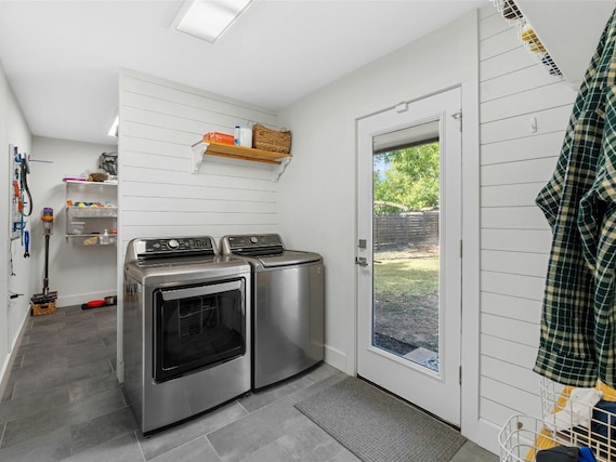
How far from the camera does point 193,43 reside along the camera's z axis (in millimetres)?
2181

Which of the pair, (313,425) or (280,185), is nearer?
(313,425)

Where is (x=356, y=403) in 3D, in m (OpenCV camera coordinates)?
(0.34, 1.20, 2.18)

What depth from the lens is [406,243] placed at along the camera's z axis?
2210 mm

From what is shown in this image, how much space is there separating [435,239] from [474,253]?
27 cm

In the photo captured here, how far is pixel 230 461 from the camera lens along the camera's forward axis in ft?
5.52

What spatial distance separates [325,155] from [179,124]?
130cm

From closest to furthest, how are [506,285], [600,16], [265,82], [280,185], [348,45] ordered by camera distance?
[600,16] < [506,285] < [348,45] < [265,82] < [280,185]

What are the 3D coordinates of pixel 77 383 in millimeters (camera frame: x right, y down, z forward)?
(-1813, 1200, 2495)

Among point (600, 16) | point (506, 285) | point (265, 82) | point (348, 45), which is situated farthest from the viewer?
point (265, 82)

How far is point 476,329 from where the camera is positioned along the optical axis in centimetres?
181

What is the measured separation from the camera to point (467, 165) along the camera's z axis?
1856mm

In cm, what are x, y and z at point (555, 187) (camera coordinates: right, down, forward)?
(57, -10, 71)

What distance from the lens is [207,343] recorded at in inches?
83.3

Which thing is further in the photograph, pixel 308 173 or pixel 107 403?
pixel 308 173

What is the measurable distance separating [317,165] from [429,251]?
4.34ft

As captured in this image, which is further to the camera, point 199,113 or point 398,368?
point 199,113

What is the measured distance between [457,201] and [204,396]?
2038mm

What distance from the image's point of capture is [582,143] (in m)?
0.65

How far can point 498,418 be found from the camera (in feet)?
5.65

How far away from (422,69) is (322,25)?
72 cm

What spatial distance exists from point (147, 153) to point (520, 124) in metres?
2.60

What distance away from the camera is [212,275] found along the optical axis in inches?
82.3
